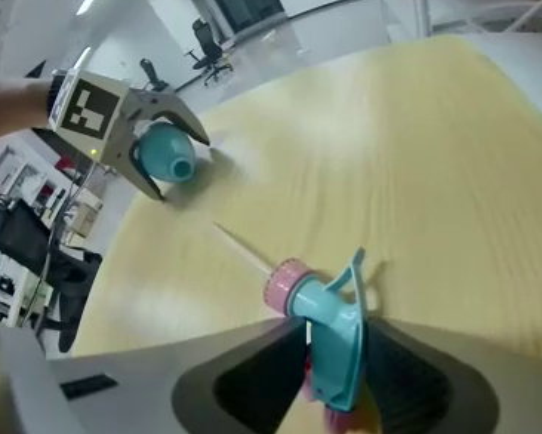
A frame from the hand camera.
am i right that the surface at column 338, row 95 is further from camera than the surface at column 427, row 264
Return a boolean.
true
Is the surface at column 347, row 28 more distant from the camera than 200 cm? Return a boolean.
true
For this photo, is the surface at column 176, row 196 or the surface at column 348, row 163 closer to the camera?
Going with the surface at column 348, row 163.
